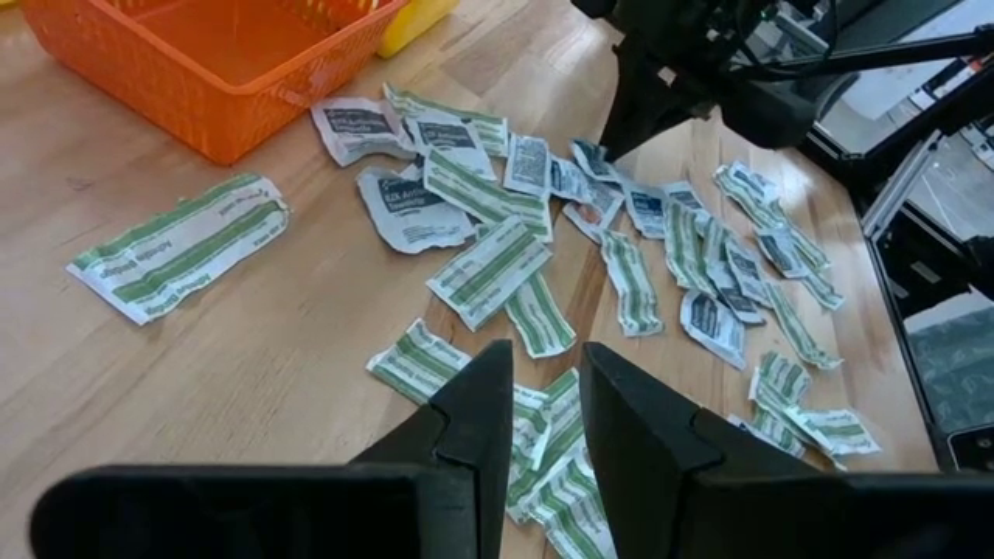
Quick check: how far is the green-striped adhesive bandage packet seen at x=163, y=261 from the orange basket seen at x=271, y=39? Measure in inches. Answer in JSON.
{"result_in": 6.6}
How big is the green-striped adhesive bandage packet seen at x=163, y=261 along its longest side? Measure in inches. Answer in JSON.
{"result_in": 3.2}
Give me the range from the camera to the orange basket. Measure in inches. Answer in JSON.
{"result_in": 11.6}
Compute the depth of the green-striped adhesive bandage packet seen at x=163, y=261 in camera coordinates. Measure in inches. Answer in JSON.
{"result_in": 7.8}
